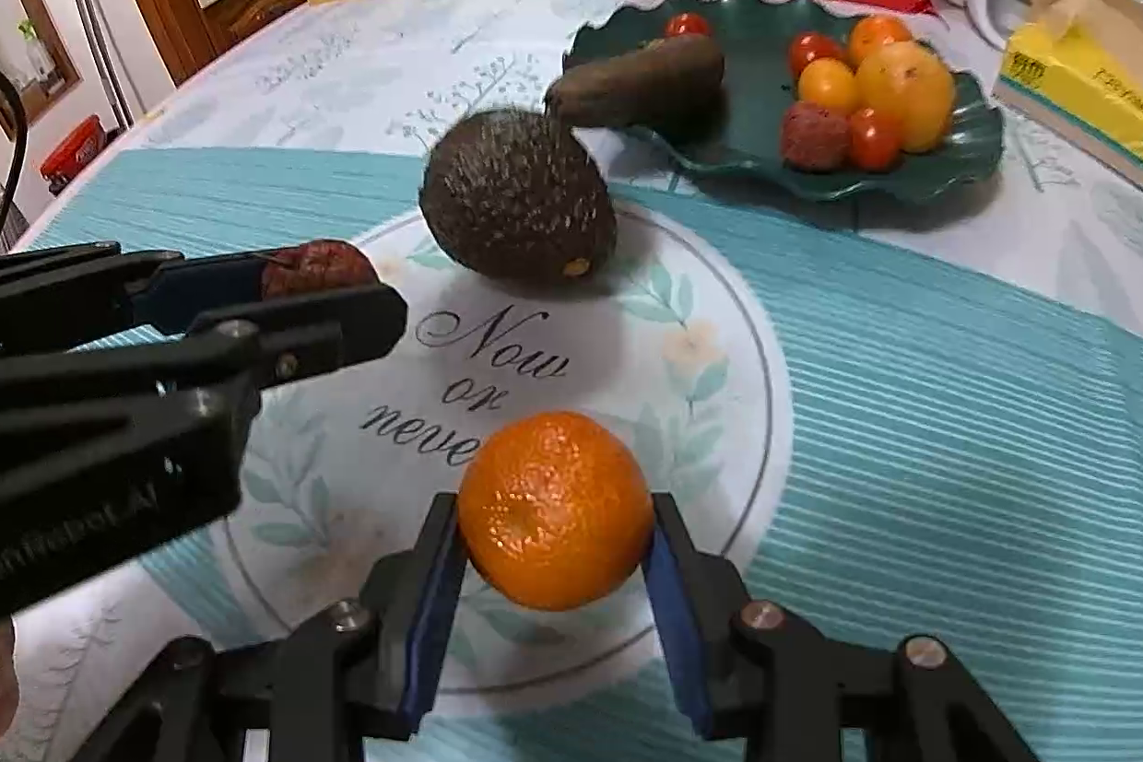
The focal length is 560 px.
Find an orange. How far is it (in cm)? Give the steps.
Pixel: (552, 494)
Edges: (513, 423), (594, 599)
Size in the image = sqrt((594 - 513)^2 + (599 - 423)^2) = 194 px
True size ≈ 3.9 cm
Distance = focal length * true size / size in the image = 560 * 3.9 / 194 = 11.3 cm
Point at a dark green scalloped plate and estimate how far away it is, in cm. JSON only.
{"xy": [752, 29], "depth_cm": 31.1}
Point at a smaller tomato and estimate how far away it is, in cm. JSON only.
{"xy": [875, 141], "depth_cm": 20.3}
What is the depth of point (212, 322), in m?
0.095
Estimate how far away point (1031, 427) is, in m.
0.139
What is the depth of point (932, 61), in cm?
19.4
